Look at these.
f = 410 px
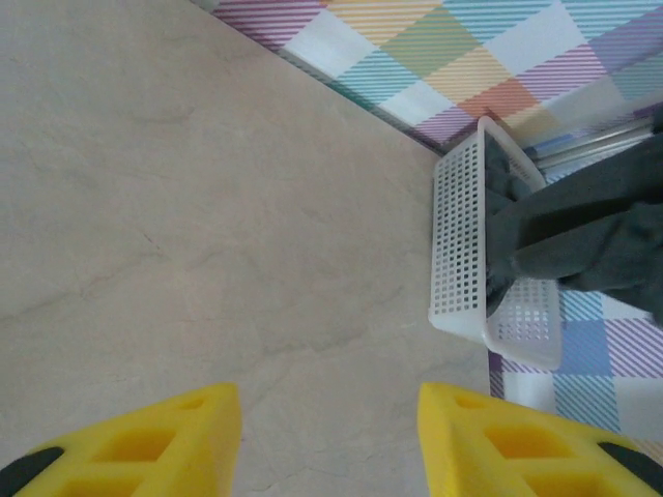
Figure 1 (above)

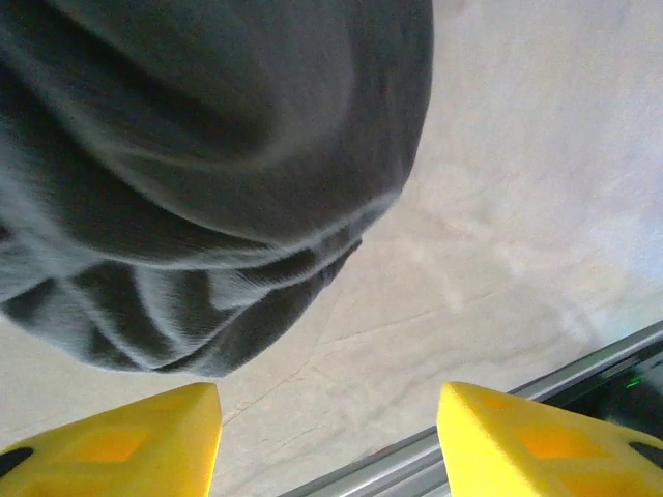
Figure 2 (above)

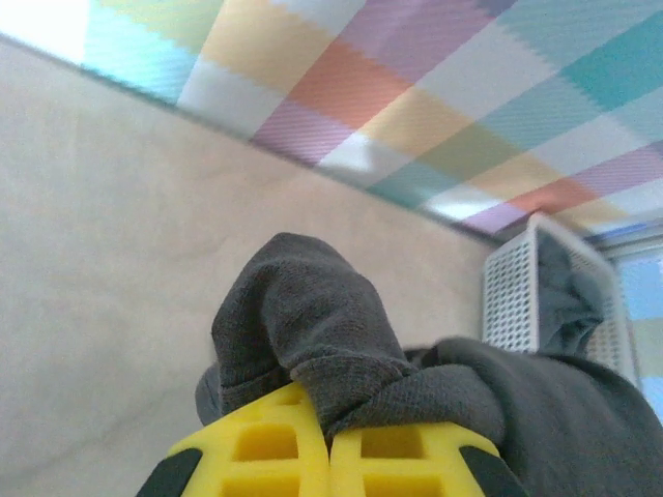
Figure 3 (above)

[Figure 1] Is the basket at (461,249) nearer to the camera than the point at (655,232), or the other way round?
point at (655,232)

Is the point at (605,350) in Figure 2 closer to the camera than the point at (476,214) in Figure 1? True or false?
True

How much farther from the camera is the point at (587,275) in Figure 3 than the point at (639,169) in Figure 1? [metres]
0.262

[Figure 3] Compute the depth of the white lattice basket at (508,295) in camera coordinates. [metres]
0.559

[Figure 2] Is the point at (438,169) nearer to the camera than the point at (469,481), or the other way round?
point at (469,481)

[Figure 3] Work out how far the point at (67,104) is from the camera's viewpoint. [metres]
0.360

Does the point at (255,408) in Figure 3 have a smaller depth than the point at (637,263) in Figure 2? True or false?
True

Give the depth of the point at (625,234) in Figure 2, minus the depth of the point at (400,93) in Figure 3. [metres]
-0.109

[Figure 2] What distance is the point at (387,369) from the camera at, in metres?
0.222

